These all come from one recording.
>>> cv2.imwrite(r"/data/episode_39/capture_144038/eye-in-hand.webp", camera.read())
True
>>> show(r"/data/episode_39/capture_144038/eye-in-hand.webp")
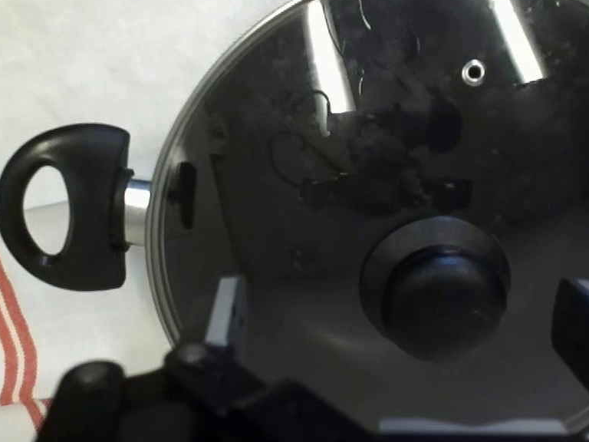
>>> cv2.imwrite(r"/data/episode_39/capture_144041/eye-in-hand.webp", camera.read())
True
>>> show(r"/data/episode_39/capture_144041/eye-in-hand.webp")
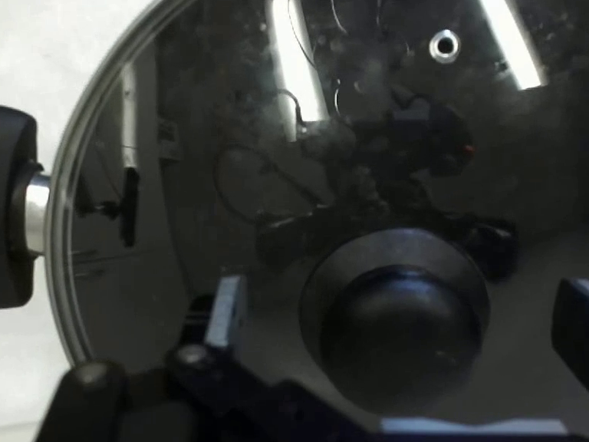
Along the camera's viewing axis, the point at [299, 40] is 19 centimetres out.
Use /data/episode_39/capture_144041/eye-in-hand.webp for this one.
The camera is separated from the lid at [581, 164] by 19 centimetres.
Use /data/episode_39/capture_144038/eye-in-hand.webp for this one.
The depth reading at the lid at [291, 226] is 26 centimetres.
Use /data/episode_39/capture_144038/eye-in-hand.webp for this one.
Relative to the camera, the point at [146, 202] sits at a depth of 27 centimetres.
